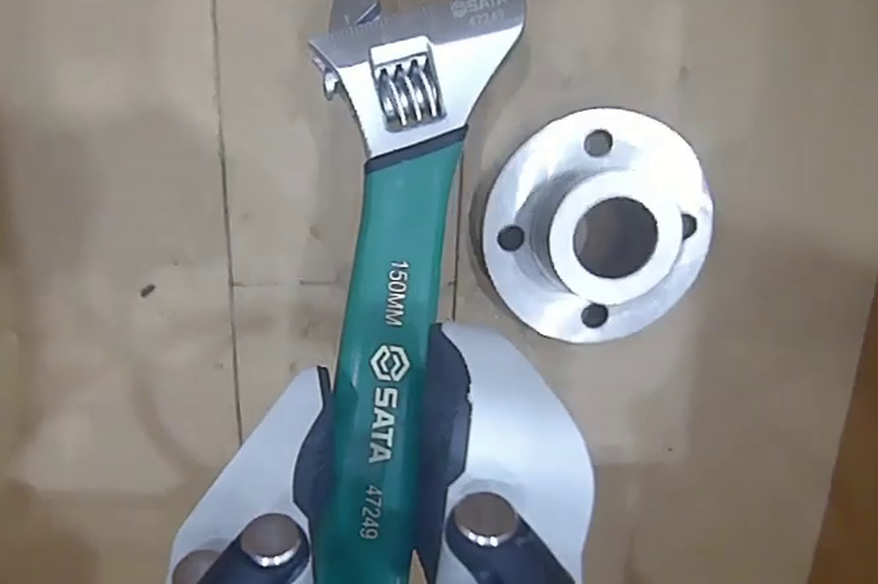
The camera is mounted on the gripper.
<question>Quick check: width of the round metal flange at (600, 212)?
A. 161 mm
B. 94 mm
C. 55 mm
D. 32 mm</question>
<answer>C. 55 mm</answer>
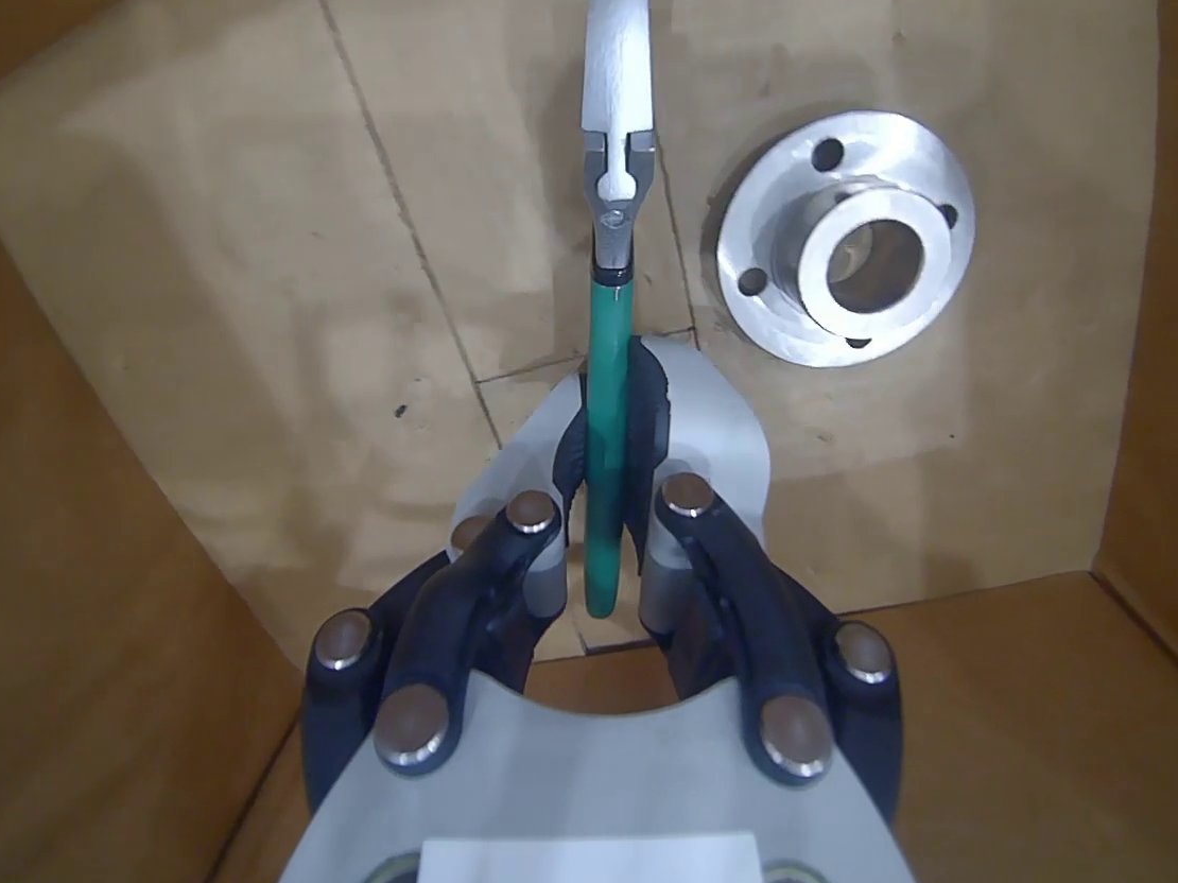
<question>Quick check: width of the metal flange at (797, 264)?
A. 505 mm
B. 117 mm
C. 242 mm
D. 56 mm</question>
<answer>D. 56 mm</answer>
